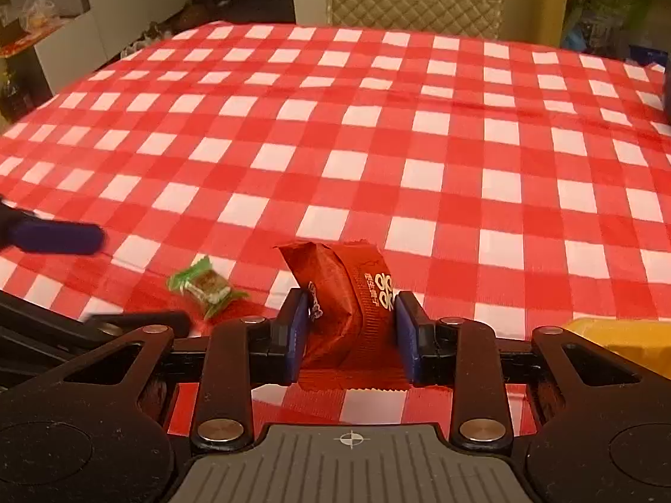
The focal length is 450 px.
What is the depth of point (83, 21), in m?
1.81
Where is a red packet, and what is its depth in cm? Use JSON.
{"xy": [350, 345], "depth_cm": 12.3}
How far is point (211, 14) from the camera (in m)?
2.57
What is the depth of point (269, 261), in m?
0.25
